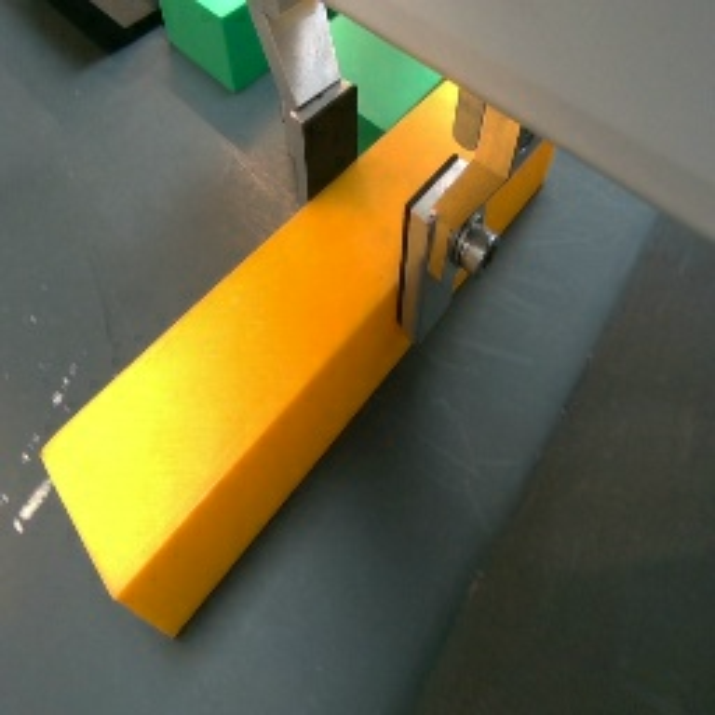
Query: How far does the camera sit from point column 249, row 202 in inches? Just the number.
Result: 7.7
Query: How far does the camera sit from point column 534, row 384 in inches? Just the number.
Result: 6.1
Query: How far does the camera sit from point column 280, row 565 in inches? Just the number.
Result: 5.1
Query: How far does the camera sit from point column 459, row 208 in inches? Just the number.
Result: 4.1
Query: How far does the camera sit from point column 249, row 649 in inches? Just the number.
Result: 4.8
